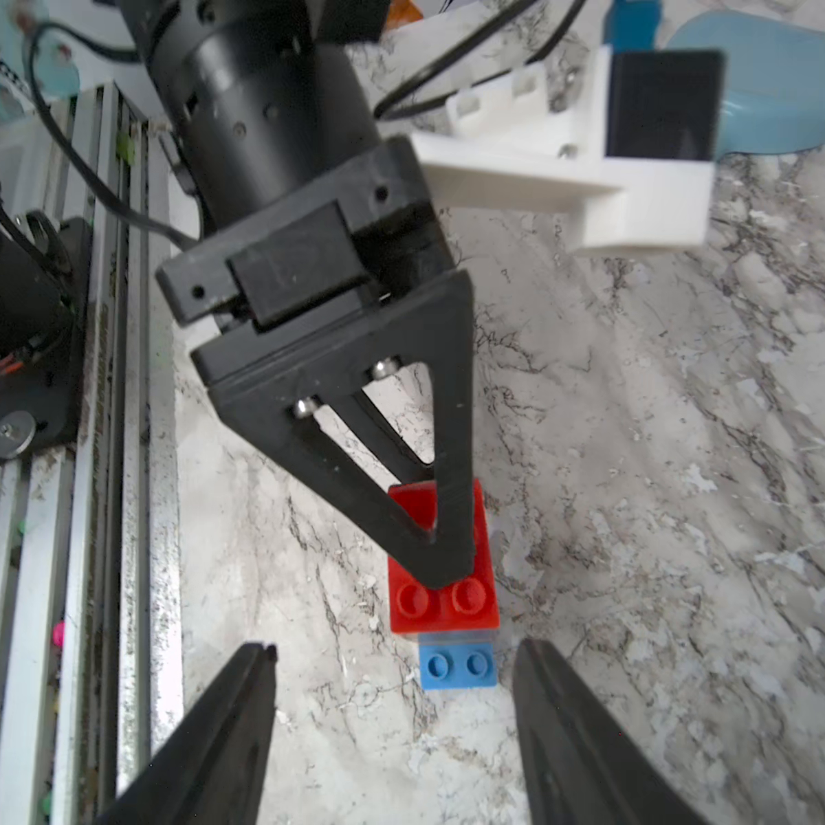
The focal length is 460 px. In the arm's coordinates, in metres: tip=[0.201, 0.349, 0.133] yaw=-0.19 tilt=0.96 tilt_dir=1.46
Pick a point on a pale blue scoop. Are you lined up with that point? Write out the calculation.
Pale blue scoop: at (802, 75)
Spot straight below the gripper: (416, 676)
Error right in the picture ~ 0.271 m
Error up in the picture ~ 0.338 m
Picture right, in the arm's axes = (cos(yaw), sin(yaw)) = (cos(-0.19), sin(-0.19)) = (0.982, -0.189)
Picture up, in the arm's axes = (-sin(yaw), cos(yaw)) = (0.189, 0.982)
Move = error right * picture right + error up * picture up = 0.271 * (0.982, -0.189) + 0.338 * (0.189, 0.982) = (0.330, 0.281) m
Target = tip + move = (0.201, 0.349) + (0.330, 0.281) = (0.531, 0.630) m
Distance to move = sqrt(0.330**2 + 0.281**2) = 0.433 m
Lined up (within 0.02 m)? 0.433 >= 0.02, so no
